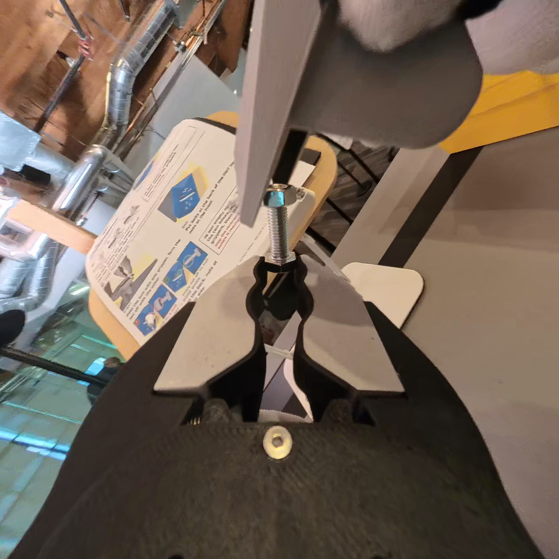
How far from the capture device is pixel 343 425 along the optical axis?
0.052 metres

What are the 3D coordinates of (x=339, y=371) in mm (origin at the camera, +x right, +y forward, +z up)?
(17, 67, -26)

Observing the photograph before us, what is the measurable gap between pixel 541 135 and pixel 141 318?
49.8 centimetres

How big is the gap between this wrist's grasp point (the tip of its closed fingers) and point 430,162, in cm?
39.1

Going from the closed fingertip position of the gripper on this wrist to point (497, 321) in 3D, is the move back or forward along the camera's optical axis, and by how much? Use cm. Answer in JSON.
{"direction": "forward", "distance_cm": 5.5}

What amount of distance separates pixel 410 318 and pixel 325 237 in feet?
9.967

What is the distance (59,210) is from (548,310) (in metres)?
3.127

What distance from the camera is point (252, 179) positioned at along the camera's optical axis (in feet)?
0.256

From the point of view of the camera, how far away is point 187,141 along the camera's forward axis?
33.8cm

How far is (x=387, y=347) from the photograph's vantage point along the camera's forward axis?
7.4cm

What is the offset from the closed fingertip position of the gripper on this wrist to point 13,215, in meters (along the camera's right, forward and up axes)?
(-2.200, 1.799, 0.523)

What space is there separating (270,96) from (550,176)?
12.36 inches

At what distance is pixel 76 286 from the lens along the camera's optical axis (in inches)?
140.51

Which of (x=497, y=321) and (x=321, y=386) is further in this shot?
(x=497, y=321)

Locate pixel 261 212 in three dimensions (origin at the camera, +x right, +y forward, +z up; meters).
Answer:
(-0.020, 0.261, 0.074)

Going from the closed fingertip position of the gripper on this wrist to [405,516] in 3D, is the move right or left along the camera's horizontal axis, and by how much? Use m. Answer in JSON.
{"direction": "right", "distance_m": 0.021}

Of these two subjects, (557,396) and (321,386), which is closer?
(321,386)

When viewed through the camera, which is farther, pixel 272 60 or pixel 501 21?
pixel 501 21

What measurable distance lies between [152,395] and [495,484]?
78 millimetres

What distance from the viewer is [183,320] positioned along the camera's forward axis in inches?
3.33

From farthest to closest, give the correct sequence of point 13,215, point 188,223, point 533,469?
point 13,215 > point 188,223 > point 533,469

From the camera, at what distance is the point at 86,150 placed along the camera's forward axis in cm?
220.5

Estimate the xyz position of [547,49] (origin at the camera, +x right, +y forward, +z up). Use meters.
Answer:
(0.086, 0.075, 0.074)

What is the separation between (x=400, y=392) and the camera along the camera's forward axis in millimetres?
62

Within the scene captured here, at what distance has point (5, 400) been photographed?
14.146 ft

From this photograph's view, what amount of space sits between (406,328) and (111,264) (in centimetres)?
39.0

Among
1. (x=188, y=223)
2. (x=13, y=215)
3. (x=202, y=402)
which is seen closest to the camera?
(x=202, y=402)
